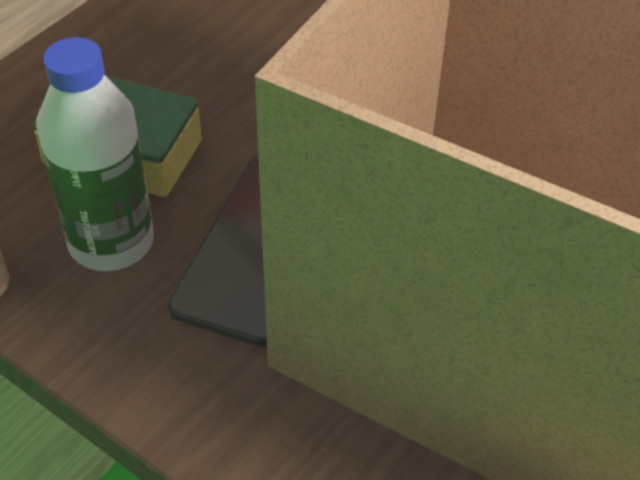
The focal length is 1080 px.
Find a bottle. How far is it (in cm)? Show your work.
Pixel: (93, 159)
Opposite edges: (46, 165), (138, 142)
Span in pixels = sqrt((138 - 46)^2 + (165 - 142)^2) = 95 px
Physical span ≈ 5.3 cm
Distance = focal length * physical span / span in pixels = 1080 * 5.3 / 95 = 60.3 cm
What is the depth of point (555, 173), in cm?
67.4
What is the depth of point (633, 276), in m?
0.419
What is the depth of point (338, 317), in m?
0.549
